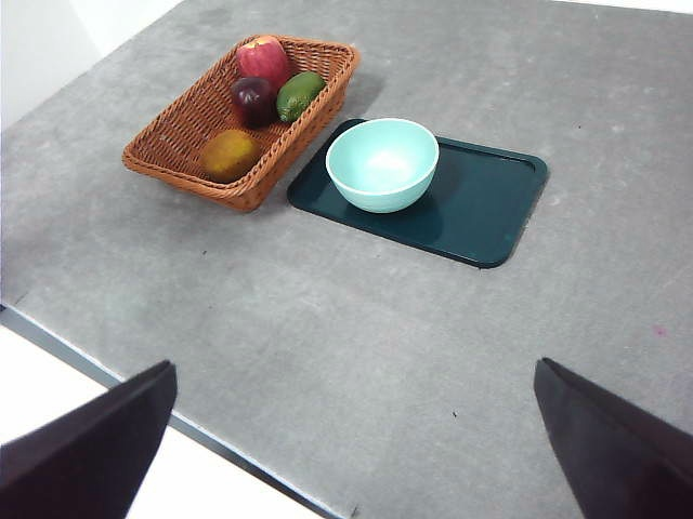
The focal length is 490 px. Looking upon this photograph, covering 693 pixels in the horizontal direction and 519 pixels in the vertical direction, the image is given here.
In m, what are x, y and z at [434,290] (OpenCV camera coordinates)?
(0.077, 0.032, 0.474)

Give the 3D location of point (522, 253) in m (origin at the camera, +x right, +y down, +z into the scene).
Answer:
(0.165, -0.004, 0.484)

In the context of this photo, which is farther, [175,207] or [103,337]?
[175,207]

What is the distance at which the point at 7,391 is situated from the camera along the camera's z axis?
0.48 m

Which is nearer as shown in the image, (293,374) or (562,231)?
(293,374)

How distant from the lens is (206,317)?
494 millimetres

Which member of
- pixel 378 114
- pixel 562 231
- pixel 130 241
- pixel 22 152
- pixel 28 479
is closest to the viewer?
pixel 28 479

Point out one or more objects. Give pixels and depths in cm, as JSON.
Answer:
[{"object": "flat dark rectangular tray", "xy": [487, 207], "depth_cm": 52.4}, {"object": "green fruit", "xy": [300, 96], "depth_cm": 61.5}, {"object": "yellowish fruit", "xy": [230, 155], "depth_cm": 56.9}, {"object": "red fruit", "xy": [262, 56], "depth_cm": 64.8}, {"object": "brown wicker basket", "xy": [174, 142], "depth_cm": 63.2}, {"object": "dark purple fruit", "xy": [251, 100], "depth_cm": 62.1}]

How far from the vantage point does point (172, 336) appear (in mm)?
486

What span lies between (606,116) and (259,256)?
1.449 ft

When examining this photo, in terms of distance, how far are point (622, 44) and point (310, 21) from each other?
49.0 cm

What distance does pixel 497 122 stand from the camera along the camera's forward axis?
609 mm

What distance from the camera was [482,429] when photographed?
0.39 metres

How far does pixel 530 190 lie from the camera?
1.732 feet

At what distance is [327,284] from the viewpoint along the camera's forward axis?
497mm

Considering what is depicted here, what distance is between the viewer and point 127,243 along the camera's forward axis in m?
0.58

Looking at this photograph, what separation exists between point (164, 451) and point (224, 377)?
0.08 metres

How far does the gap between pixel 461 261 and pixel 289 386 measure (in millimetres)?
207
